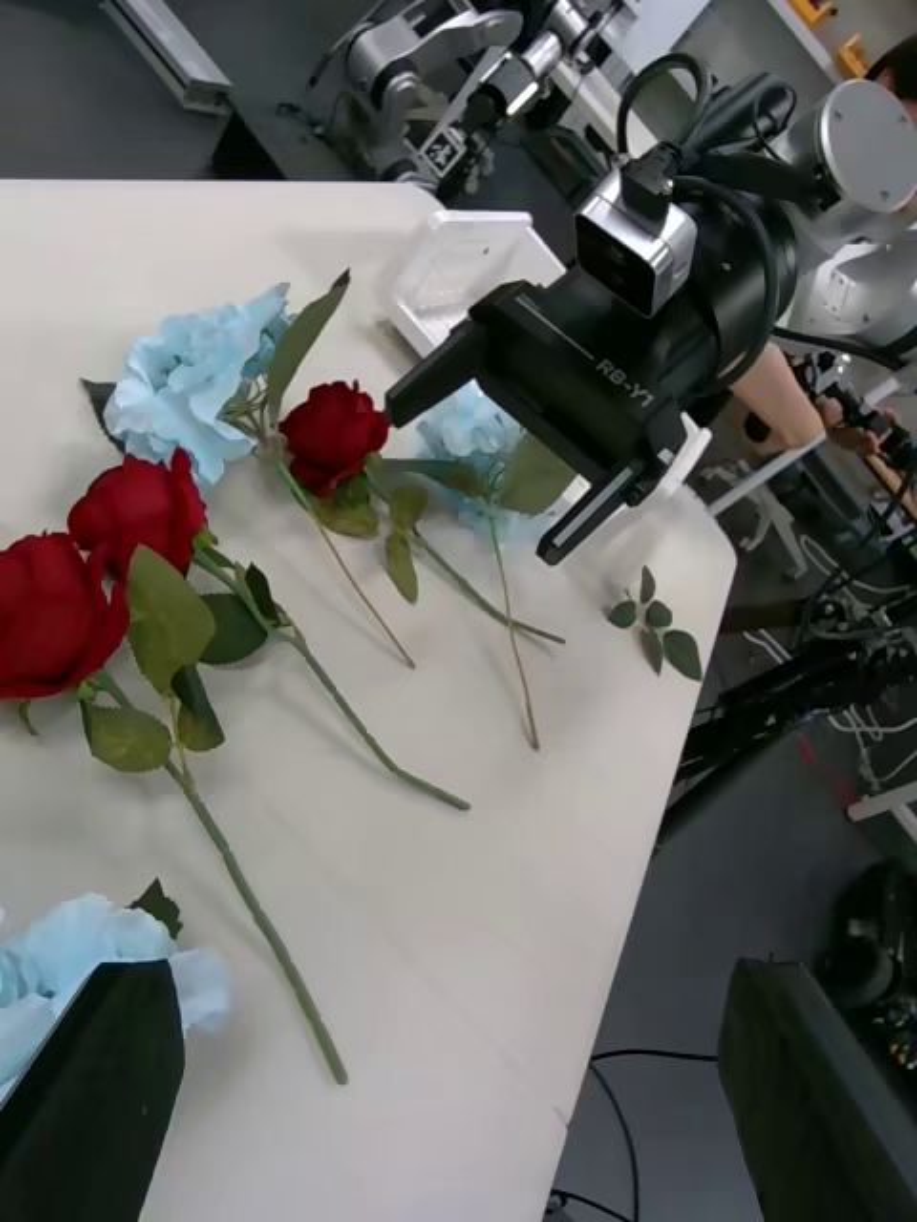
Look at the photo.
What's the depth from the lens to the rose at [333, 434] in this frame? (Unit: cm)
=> 54.6 centimetres
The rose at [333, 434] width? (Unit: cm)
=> 8.1 centimetres
